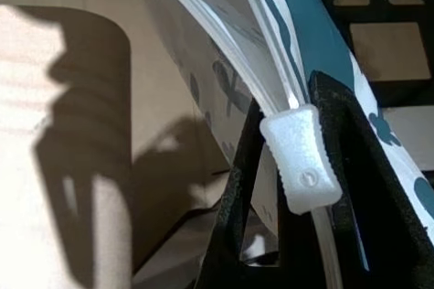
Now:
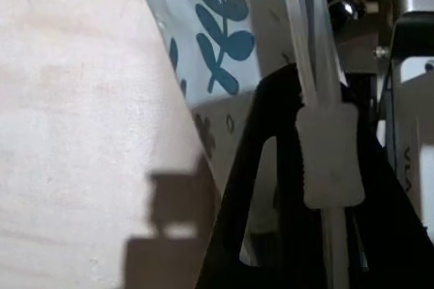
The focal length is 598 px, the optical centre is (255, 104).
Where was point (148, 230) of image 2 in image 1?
out of view
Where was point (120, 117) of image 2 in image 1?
out of view
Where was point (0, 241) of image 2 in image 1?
out of view
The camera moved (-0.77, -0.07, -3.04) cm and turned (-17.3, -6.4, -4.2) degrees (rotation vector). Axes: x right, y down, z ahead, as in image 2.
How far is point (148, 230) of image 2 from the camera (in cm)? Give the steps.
In image 1: out of view, so can't triangulate
Depth ≈ 30.3 cm
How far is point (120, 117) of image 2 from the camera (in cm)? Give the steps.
In image 1: out of view, so can't triangulate
Depth ≈ 30.8 cm
